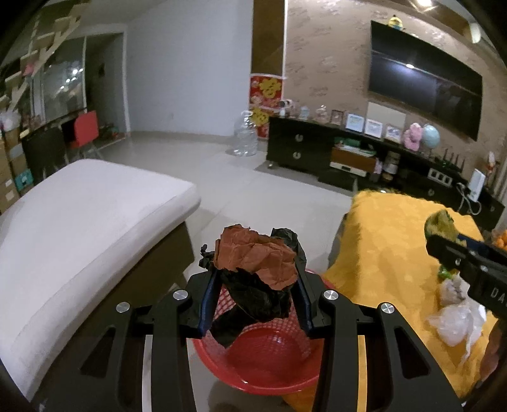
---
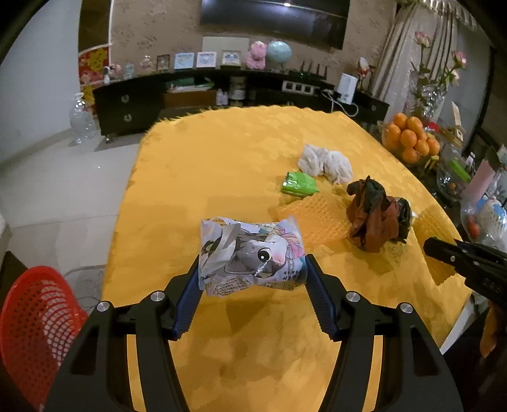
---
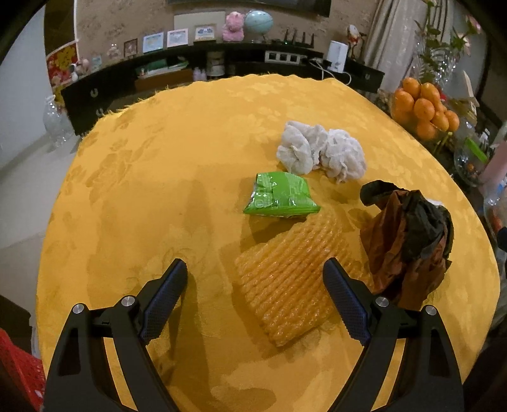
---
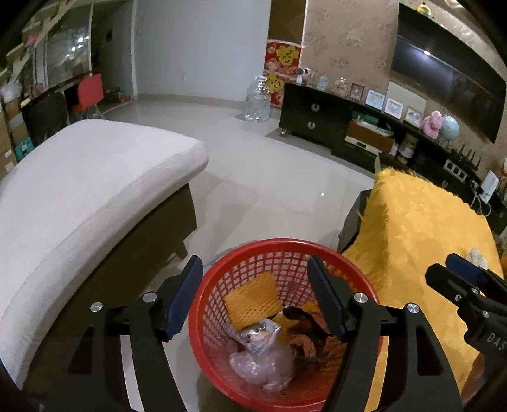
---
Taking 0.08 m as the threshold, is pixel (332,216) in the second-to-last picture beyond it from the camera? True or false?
true
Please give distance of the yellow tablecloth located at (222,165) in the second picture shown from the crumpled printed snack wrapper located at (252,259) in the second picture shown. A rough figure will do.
0.2 m
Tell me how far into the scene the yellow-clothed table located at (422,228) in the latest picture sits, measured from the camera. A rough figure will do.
0.3 m
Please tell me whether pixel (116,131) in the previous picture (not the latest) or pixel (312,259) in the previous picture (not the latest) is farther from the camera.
pixel (116,131) in the previous picture (not the latest)
